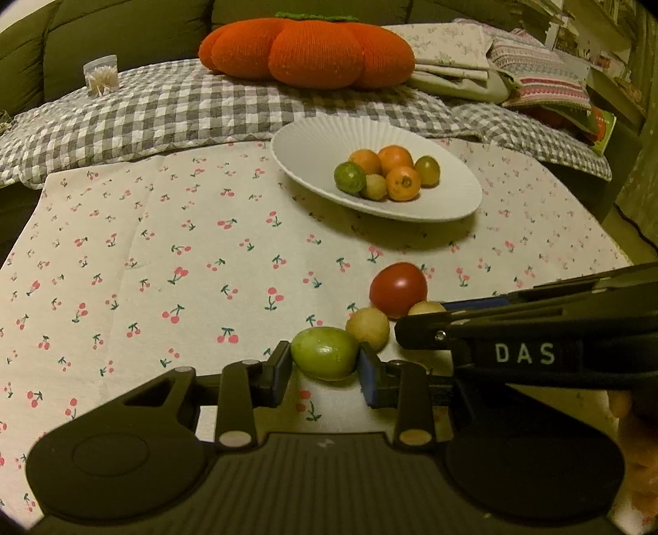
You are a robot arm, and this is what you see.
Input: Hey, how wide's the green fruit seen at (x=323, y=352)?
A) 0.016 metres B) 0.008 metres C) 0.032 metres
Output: C
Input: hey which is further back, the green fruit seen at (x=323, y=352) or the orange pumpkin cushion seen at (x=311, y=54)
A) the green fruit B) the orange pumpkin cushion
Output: B
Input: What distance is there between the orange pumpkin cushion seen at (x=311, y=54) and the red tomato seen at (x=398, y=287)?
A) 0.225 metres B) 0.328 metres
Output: B
